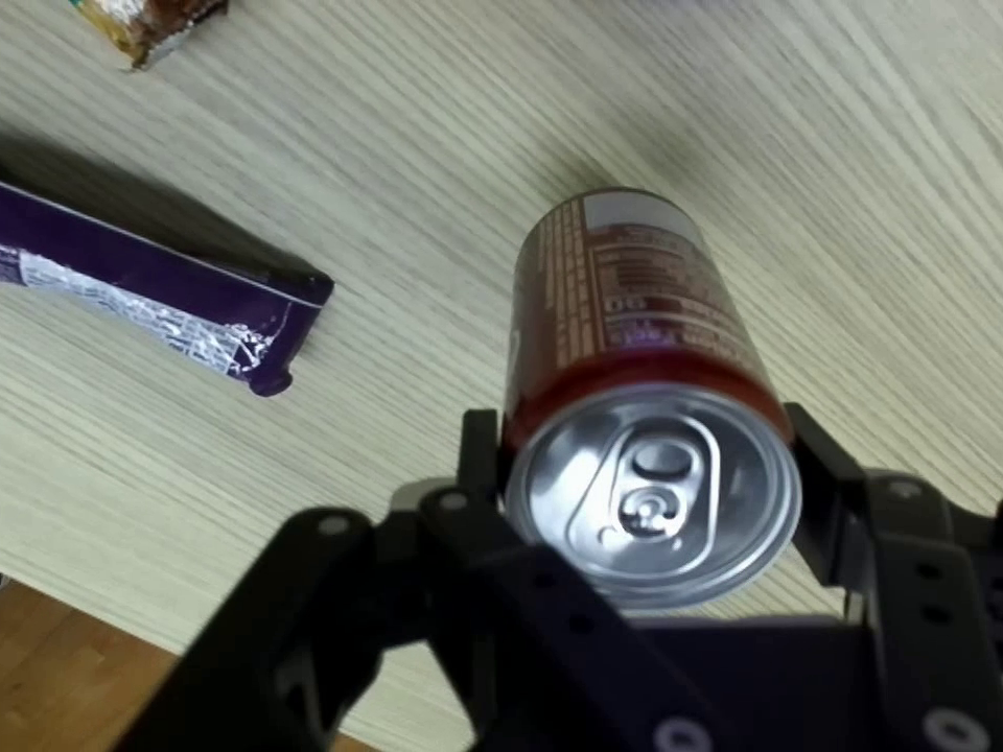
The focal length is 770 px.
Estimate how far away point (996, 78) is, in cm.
22.6
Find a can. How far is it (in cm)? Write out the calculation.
Pixel: (655, 484)
Opposite edges: (505, 402), (774, 394)
Apparent span = sqrt((774 - 505)^2 + (402 - 394)^2) = 269 px
True span ≈ 4.9 cm
Distance from the camera = focal length * true span / apparent span = 770 * 4.9 / 269 = 14.0 cm
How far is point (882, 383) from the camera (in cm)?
28.4
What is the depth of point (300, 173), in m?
0.253
